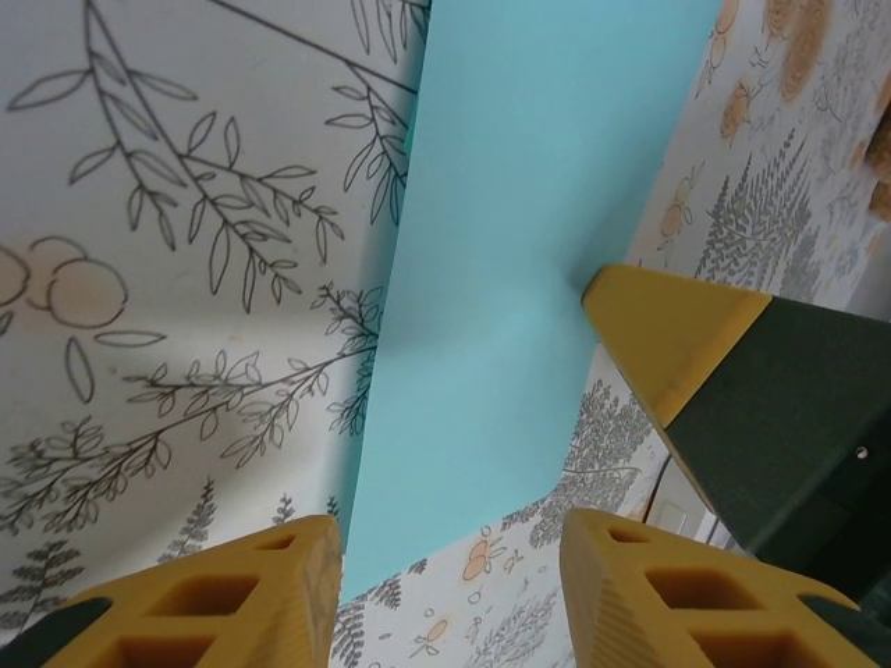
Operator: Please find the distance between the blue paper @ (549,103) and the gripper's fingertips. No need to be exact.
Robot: Estimated at 4in.
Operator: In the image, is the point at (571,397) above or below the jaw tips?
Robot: The point at (571,397) appears above the jaw tips in the image.
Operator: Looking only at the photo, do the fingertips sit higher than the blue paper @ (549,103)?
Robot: No.
